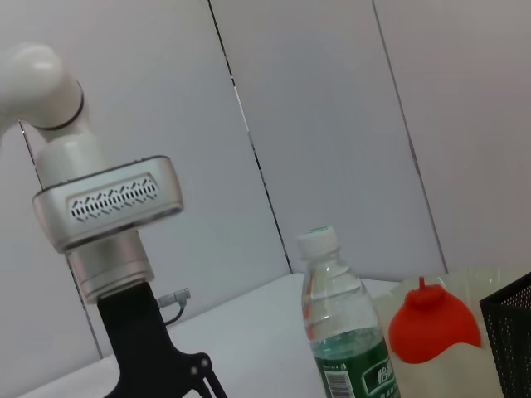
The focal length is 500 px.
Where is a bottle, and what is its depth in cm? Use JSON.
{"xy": [343, 331], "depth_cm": 39.1}
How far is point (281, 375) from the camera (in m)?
0.583
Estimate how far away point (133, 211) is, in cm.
37.9
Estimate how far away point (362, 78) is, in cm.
73.3
